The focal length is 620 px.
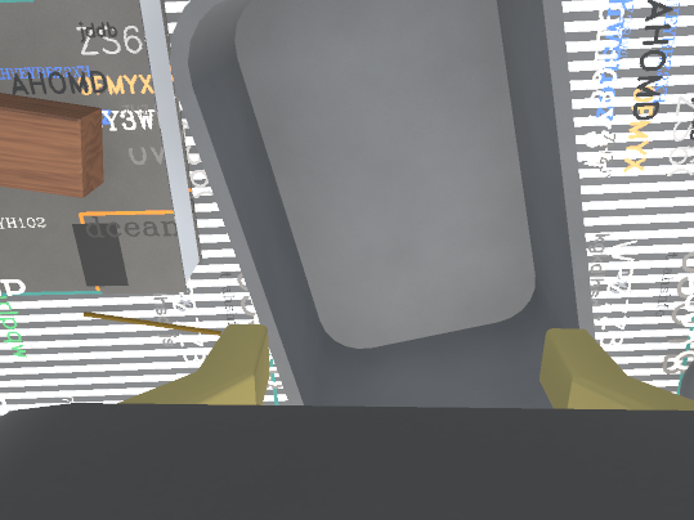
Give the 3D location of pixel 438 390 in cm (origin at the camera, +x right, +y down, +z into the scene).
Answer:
(4.4, 6.3, 29.8)

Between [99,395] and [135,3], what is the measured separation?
0.749 ft

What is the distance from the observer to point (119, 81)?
262mm

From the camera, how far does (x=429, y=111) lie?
0.292 meters

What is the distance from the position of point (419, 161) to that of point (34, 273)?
0.633 feet

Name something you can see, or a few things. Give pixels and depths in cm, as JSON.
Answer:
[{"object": "book", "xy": [80, 59], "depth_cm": 25.9}, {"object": "bin", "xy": [394, 170], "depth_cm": 30.5}, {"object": "block", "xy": [26, 142], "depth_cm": 24.9}]

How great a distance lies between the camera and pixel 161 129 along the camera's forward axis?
276 millimetres

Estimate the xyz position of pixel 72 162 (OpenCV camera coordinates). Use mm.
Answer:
(-110, -39, 252)

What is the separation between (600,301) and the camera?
33.4 centimetres

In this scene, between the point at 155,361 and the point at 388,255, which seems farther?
the point at 155,361

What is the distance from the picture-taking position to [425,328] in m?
0.341

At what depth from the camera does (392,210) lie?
0.313m

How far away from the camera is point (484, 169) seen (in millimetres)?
303

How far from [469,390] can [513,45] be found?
15.6 cm

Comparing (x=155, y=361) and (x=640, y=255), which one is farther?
(x=155, y=361)

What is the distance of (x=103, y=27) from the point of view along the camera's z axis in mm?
253

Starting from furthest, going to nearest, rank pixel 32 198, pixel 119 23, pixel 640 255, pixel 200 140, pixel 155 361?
pixel 155 361, pixel 640 255, pixel 32 198, pixel 119 23, pixel 200 140

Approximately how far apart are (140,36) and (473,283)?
0.198m
